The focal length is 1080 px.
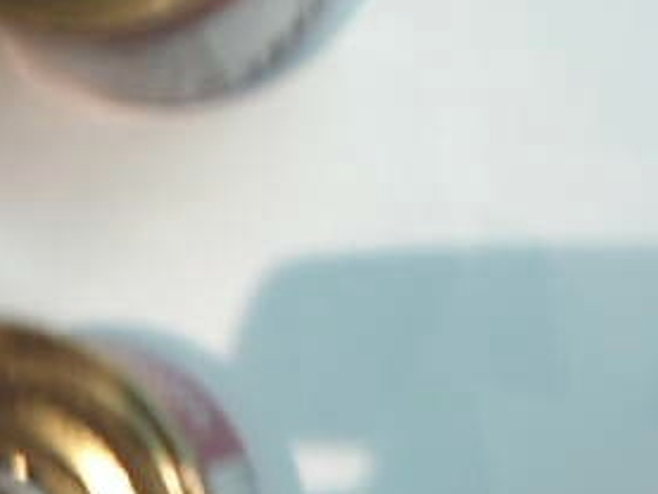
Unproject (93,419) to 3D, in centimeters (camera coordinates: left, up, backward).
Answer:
(2.5, -1.8, -11.2)

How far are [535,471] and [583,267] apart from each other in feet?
0.088

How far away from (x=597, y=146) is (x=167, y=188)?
2.24 inches

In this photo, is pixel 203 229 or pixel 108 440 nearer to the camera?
pixel 108 440

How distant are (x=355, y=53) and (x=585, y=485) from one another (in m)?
0.064

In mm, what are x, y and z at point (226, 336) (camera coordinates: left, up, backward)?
(14, -12, -146)

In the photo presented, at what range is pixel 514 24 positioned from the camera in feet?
0.483

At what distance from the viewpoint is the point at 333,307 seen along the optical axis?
0.145 metres

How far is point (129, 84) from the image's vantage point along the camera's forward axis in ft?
0.458

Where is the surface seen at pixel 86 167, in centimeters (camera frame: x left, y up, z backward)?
(3.4, 1.1, -15.0)

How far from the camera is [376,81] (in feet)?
0.486

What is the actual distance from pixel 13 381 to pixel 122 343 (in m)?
0.035

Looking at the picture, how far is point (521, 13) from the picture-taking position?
147 millimetres

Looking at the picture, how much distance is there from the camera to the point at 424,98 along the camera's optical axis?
147 millimetres

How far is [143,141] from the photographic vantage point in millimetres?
150

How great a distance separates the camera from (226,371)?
0.477ft

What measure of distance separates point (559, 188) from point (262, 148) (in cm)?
3.9

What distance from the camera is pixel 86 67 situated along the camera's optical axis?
0.437 ft

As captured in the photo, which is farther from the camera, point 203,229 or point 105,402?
point 203,229

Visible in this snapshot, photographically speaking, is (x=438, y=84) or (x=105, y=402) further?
(x=438, y=84)
